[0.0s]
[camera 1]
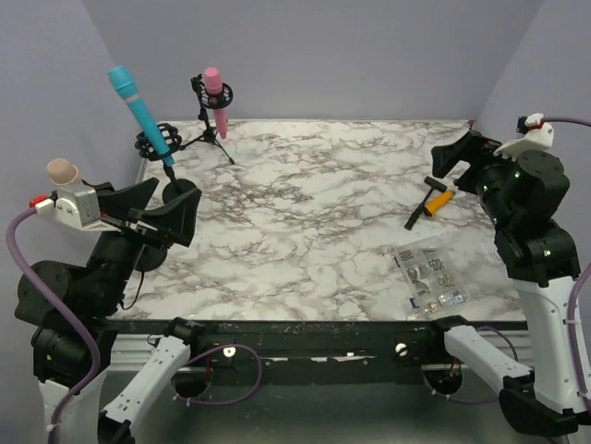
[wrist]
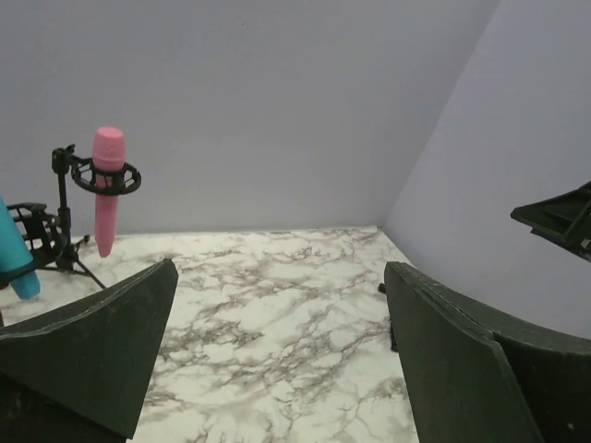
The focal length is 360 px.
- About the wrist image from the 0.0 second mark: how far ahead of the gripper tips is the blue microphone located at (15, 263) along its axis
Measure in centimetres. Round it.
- 11 centimeters.
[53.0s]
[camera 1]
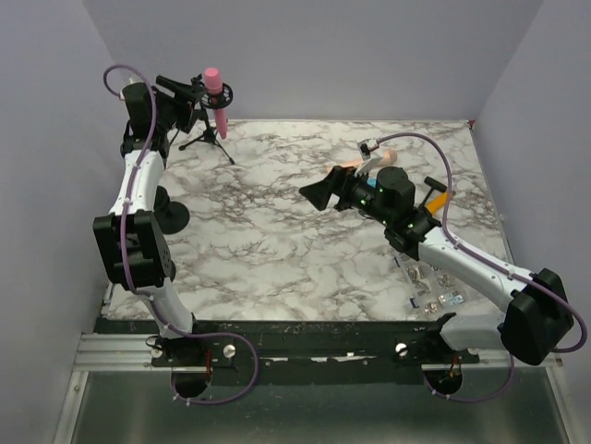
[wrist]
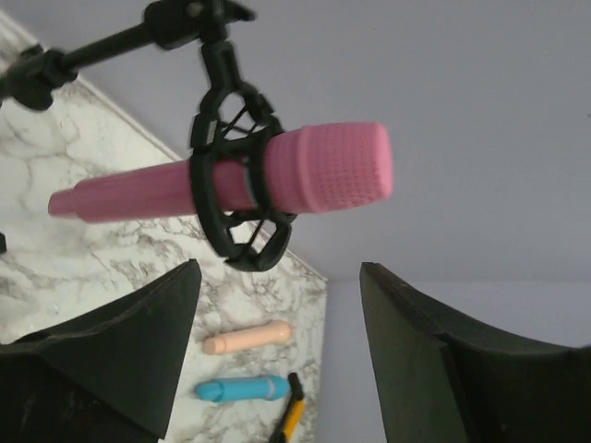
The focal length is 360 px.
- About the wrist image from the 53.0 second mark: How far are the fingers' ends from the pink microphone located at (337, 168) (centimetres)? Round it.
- 5 centimeters.
